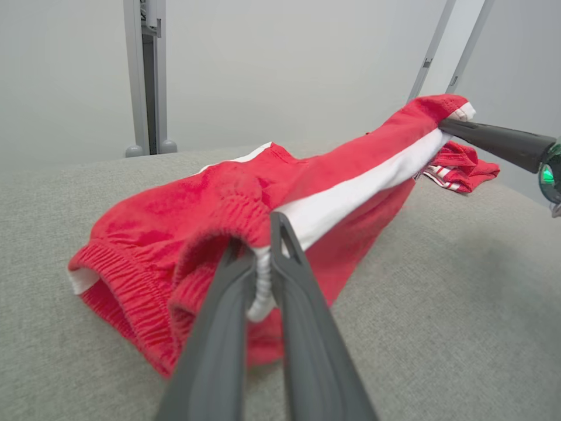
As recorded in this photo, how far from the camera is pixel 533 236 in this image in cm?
34.8

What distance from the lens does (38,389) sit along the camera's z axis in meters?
0.129

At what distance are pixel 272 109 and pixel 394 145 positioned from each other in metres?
0.674

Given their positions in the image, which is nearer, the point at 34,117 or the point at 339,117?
the point at 34,117

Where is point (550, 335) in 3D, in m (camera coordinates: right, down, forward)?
(0.214, 0.100, 0.227)

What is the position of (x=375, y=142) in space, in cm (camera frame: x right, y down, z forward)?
(6.1, -4.4, 18.6)

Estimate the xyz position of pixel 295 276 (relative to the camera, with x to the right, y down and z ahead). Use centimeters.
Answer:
(0.4, 1.7, 7.4)

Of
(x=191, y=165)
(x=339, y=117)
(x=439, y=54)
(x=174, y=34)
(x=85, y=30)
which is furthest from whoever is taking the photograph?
(x=439, y=54)

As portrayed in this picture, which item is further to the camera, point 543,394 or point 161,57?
point 161,57

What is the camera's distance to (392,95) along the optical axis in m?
1.075

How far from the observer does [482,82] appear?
1093mm

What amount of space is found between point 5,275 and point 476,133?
14.29 inches

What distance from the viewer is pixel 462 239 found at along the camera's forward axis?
0.306m

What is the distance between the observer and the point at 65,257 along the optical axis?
0.194 metres

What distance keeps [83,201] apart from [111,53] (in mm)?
423

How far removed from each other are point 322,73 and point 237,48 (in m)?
0.289

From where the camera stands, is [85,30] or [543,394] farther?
[85,30]

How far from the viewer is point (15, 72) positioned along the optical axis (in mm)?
450

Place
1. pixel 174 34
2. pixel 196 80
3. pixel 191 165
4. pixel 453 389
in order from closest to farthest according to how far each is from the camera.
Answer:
pixel 453 389 → pixel 191 165 → pixel 174 34 → pixel 196 80

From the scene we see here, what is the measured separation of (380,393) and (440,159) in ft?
1.185

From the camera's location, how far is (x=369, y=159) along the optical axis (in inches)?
6.67

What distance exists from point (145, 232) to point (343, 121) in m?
0.947

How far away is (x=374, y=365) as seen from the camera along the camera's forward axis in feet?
0.576
